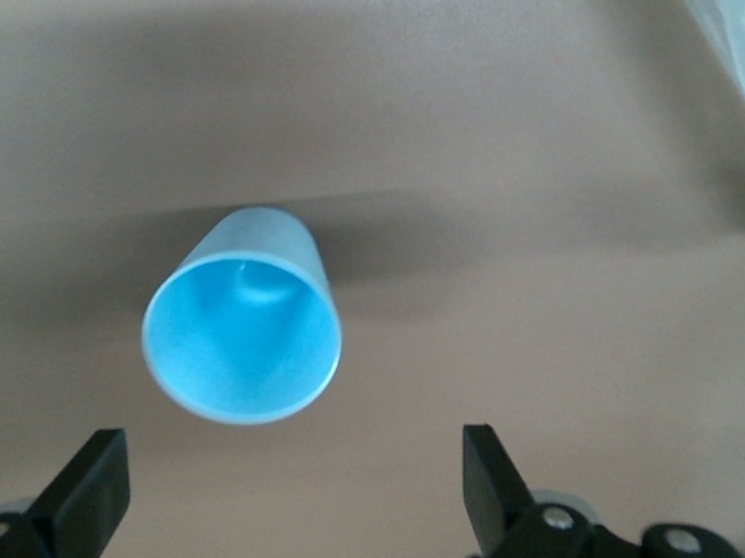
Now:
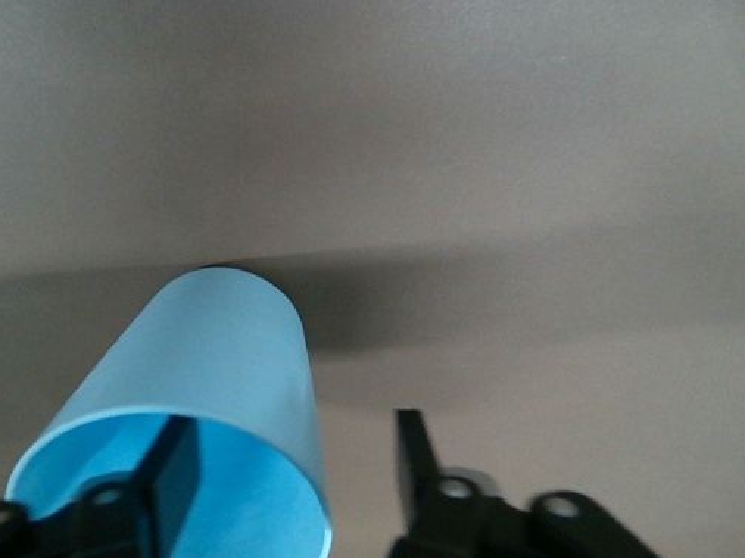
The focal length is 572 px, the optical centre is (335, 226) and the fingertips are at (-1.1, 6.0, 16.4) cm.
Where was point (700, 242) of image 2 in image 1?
[587, 187]
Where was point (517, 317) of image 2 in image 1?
[466, 244]
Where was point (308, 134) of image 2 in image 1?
[319, 116]
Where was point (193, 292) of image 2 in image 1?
[246, 215]
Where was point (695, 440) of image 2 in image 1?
[601, 338]
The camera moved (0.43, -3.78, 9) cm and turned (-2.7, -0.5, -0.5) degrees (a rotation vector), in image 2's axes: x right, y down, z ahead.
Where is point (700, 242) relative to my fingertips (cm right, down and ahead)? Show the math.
In image 1: (587, 187)
Lens distortion: small
Corrected for the turn = (587, 187) rotated by (2.7, 0.5, 0.5) degrees = (595, 162)
Parallax in x = 595 − 700 = -105 px
Pixels from centre = 595 − 335 = 260 px
Depth = (focal length × move right − pixels from centre × move ahead) / parallax = (572 × 0.43 − 260 × 9) / (-105) = (245.96 − 2340) / (-105) = -2094.04 / (-105) = 19.9 cm
Right of the camera ≈ 12.9 cm
Down from the camera ≈ 0.6 cm
From the fingertips = (right, down, depth) − fingertips = (12.9, 0.6, 19.9) − (-1.1, 6.0, 16.4) = (14.0, -5.4, 3.5) cm
Between the fingers? no
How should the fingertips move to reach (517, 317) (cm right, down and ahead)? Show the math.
In image 1: (466, 244)
Lens distortion: small
Corrected for the turn = (466, 244) rotated by (2.7, 0.5, 0.5) degrees = (471, 218)
Parallax in y = 218 − 317 = -99 px
Pixels from centre = 218 − 226 = -8 px
Depth = (focal length × move down − pixels from centre × move ahead) / parallax = (572 × (-3.78) − (-8) × 9) / (-99) = (-2162.16 − (-72)) / (-99) = -2090.16 / (-99) = 21.1 cm
Right of the camera = (x − centre x) × depth / focal length = (517 − 335) × 21.1 / 572 = 6.7 cm
Down from the camera = (y − centre y) × depth / focal length = (317 − 226) × 21.1 / 572 = 3.4 cm
From the fingertips = (right, down, depth) − fingertips = (6.7, 3.4, 21.1) − (-1.1, 6.0, 16.4) = (7.8, -2.6, 4.7) cm
Between the fingers? no
